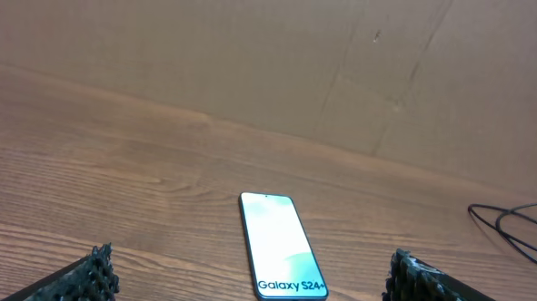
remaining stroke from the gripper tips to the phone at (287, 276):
14.6 centimeters.
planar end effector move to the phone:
Right by 3.5 centimeters, then down by 16.1 centimeters.
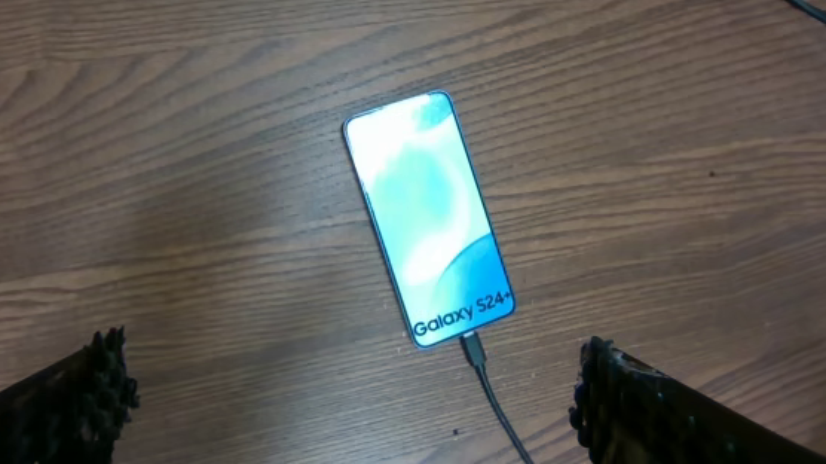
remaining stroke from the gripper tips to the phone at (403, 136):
23.0 centimeters.
